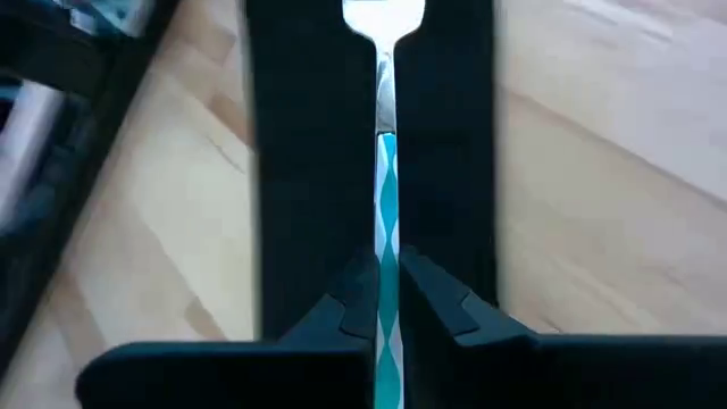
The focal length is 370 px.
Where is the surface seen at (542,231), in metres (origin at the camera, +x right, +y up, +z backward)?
(0.067, -0.010, -0.136)

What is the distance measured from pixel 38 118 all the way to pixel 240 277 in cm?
22.7

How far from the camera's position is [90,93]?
0.827 feet

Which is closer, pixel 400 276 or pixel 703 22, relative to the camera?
pixel 400 276

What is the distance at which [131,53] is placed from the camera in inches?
10.14

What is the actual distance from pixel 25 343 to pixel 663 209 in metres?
0.467

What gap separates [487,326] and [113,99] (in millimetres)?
300

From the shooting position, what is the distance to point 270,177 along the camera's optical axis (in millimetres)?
193

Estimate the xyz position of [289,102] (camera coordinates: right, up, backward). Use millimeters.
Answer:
(-37, 52, -189)

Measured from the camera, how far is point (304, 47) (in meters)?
0.186

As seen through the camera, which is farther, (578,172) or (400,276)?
(578,172)

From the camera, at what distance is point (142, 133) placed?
27.2 cm

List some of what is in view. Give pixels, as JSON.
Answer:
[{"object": "teal-handled steel fork", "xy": [384, 170]}]

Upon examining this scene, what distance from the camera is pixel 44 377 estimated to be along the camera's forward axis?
30.6cm

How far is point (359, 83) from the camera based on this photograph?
0.564 feet

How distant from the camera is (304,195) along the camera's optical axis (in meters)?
0.182

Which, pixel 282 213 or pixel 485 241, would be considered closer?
pixel 485 241

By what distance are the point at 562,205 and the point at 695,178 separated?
38 mm
